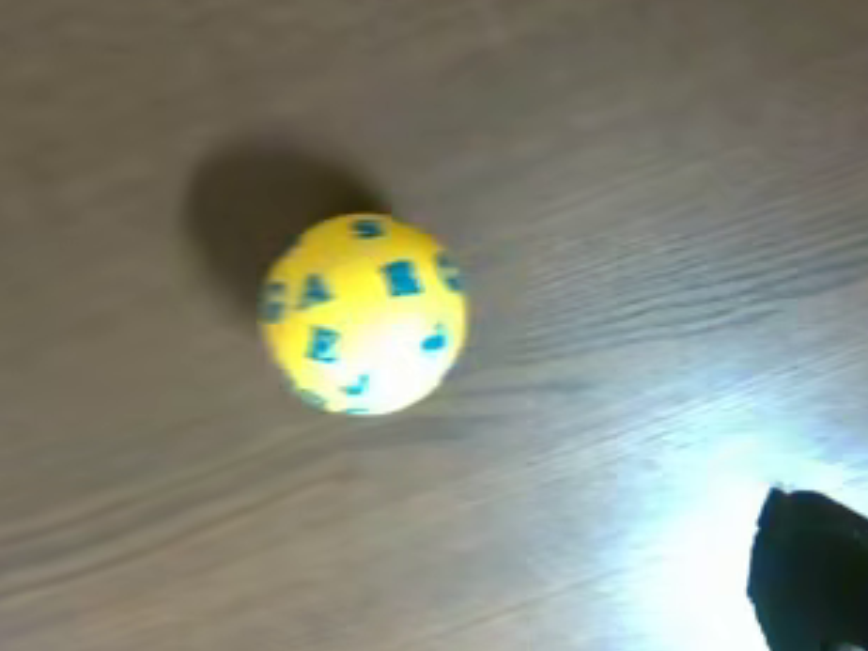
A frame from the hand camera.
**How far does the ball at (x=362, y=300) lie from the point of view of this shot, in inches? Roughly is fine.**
11 inches

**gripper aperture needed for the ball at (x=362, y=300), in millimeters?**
65 millimeters

